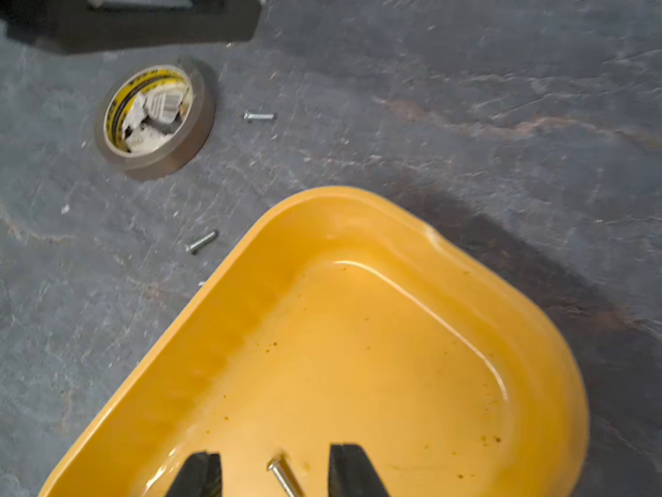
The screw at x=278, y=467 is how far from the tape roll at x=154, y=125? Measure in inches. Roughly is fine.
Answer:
10 inches
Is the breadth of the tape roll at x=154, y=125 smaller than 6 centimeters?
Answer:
no
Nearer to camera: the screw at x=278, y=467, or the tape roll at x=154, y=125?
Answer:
the screw
